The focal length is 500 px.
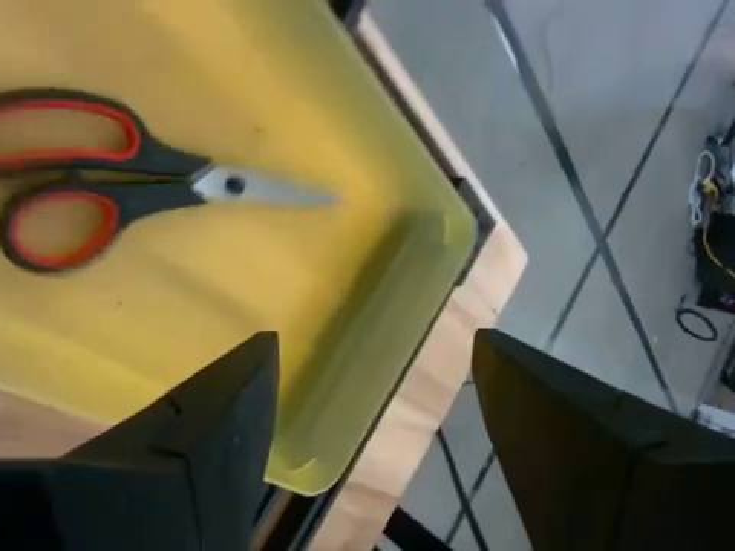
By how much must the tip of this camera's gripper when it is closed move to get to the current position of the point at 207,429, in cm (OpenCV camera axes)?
(-2.6, 0.2, -4.5)

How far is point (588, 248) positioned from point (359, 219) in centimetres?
256.7

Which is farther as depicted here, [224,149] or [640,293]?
[640,293]

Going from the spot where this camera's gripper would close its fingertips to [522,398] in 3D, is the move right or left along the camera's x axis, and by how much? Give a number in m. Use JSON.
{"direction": "right", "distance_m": 0.023}

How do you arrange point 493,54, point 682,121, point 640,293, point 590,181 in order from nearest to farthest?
1. point 493,54
2. point 590,181
3. point 682,121
4. point 640,293

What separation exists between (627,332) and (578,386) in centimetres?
363.4

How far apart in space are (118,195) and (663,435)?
222 mm

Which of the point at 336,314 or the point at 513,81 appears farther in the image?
the point at 513,81

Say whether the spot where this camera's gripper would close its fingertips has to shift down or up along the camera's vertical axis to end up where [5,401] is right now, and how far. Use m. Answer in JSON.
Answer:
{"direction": "down", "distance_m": 0.039}

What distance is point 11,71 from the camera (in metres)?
0.19

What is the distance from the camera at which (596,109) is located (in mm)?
2335

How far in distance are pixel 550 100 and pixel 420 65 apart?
0.80 metres

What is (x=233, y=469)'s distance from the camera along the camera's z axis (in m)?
0.07

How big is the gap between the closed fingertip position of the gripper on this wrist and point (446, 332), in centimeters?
33.3

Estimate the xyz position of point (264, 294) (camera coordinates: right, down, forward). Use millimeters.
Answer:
(-61, 11, 291)

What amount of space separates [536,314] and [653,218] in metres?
1.30

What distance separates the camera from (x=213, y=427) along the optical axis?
0.07m

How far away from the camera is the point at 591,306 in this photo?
111.89 inches

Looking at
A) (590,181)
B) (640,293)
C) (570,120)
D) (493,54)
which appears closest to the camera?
(493,54)

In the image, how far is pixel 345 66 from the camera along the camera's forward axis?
0.762 ft

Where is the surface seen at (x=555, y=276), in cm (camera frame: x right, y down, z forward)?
(89.6, 0.3, 245.4)

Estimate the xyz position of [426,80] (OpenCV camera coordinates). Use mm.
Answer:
(180, -602, 1553)

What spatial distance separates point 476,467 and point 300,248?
84.82 inches

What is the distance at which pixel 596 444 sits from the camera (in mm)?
72

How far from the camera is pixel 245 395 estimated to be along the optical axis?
0.259 ft

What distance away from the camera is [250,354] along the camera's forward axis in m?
0.09
